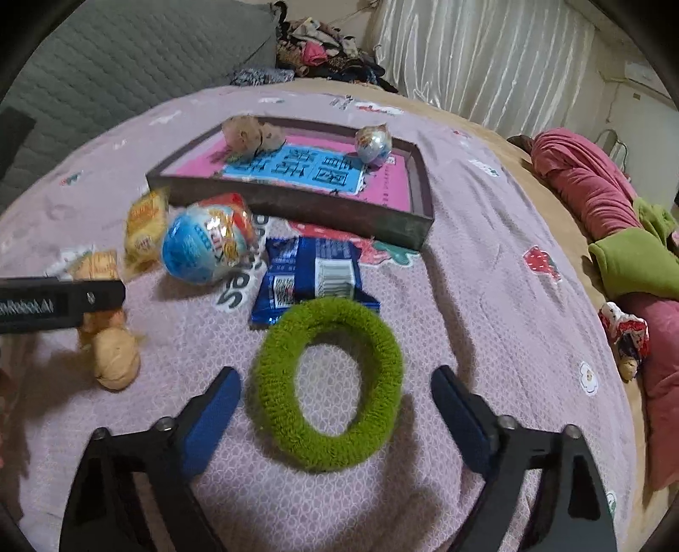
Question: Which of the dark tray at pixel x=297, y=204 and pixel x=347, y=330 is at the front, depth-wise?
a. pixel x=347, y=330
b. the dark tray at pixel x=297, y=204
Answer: a

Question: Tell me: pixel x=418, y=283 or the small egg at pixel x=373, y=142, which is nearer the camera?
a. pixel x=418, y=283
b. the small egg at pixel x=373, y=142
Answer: a

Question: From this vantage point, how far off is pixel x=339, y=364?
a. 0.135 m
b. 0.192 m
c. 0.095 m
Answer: a

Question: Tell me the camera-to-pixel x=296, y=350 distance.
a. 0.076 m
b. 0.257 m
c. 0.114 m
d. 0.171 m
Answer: c

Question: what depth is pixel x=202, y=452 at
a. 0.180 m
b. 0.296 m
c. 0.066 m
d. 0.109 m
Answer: c

